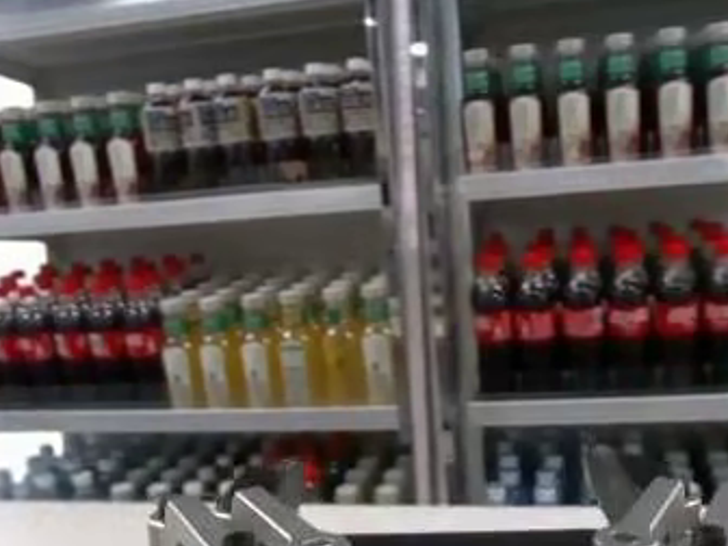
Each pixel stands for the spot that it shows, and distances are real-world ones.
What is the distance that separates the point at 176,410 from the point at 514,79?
31.01 inches

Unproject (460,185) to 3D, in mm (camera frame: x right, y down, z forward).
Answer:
(147, -131, 1083)

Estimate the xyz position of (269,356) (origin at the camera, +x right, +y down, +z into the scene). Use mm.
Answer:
(-156, 142, 1225)

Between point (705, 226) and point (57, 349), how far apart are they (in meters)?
1.168

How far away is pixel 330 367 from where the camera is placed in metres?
1.202

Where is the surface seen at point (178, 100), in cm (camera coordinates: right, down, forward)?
(-31.5, -29.5, 129.3)

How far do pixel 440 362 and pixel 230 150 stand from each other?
0.518 metres

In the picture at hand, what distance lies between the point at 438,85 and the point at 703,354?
0.569 m

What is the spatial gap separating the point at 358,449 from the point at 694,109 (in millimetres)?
834

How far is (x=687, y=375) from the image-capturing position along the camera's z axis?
1.048 m

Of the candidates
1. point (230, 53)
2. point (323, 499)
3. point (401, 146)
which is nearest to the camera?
point (401, 146)

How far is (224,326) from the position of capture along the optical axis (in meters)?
1.261

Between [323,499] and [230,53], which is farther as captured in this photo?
[230,53]

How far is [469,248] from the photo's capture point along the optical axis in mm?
1128

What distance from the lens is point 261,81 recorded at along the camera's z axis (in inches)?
48.94

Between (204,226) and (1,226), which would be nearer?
(1,226)

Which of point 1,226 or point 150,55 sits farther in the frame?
point 150,55

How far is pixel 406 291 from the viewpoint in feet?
3.373

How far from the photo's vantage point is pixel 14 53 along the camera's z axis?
1490 mm

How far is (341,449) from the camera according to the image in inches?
52.47

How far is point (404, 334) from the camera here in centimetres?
104.3

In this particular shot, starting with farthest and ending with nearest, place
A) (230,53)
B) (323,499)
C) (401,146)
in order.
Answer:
(230,53), (323,499), (401,146)

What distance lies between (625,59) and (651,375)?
48.2 centimetres
